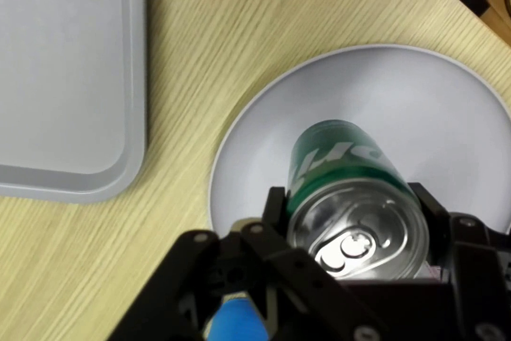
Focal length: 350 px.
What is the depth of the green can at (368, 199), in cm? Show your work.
Actual span ≈ 5.2 cm
Edges: (287, 199), (418, 199)
Span in the image = 418 - 287 = 131 px
Depth = focal length * actual span / span in the image = 350 * 5.2 / 131 = 13.9 cm
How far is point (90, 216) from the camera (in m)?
0.31
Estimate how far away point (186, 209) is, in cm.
30.6
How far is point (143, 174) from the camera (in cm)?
29.2
